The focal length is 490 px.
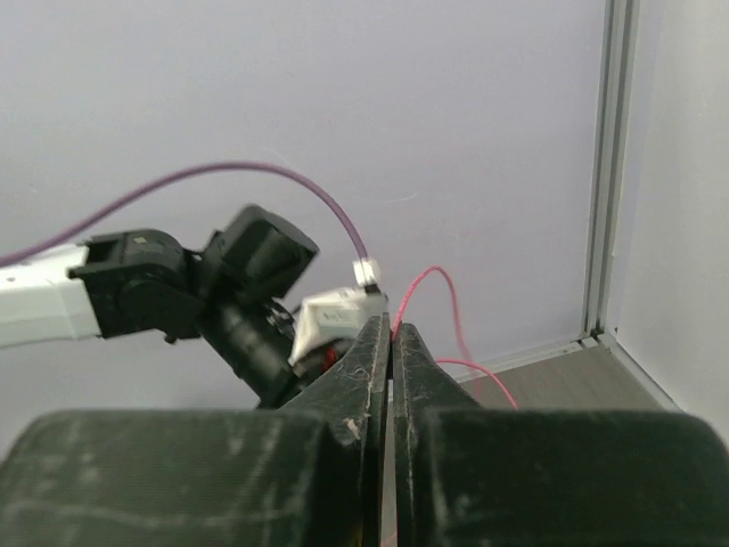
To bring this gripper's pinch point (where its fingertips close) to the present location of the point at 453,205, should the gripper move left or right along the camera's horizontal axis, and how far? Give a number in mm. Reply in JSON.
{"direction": "right", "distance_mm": 122}

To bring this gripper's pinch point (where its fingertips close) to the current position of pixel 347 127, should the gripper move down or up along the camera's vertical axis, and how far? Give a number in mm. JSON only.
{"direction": "up", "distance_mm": 203}

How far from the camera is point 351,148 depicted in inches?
25.29

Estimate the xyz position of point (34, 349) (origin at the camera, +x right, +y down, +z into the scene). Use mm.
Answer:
(-461, 106, 720)

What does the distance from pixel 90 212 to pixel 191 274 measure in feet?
1.065

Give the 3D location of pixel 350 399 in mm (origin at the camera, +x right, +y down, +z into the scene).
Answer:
(-2, 22, 86)

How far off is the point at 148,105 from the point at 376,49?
0.895 ft

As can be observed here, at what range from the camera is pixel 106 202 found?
63.4 cm

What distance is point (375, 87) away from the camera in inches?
23.97

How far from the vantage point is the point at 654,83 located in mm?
585

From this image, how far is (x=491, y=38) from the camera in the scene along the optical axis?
0.598 m

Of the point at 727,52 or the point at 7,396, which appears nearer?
the point at 727,52

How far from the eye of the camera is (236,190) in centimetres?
64.9

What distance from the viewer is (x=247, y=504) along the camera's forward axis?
0.102 ft

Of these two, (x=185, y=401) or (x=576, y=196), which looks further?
(x=185, y=401)

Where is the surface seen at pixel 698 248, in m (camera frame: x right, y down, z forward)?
(0.409, -0.030, 0.571)

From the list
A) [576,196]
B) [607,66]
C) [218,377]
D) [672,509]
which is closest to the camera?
[672,509]

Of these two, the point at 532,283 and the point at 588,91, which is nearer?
the point at 588,91

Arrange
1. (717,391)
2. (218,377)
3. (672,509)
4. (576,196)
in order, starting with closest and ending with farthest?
1. (672,509)
2. (717,391)
3. (576,196)
4. (218,377)

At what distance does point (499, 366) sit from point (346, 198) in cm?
36.9

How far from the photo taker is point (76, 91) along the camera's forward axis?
1.864ft

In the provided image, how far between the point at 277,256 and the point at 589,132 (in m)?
0.522

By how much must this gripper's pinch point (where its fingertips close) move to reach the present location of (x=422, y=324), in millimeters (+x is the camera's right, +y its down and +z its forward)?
(87, 65, 652)

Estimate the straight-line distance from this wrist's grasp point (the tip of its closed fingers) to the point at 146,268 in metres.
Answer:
0.259

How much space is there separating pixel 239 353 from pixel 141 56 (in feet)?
1.240

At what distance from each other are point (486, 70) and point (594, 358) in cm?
47.4

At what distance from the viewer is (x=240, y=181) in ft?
2.112
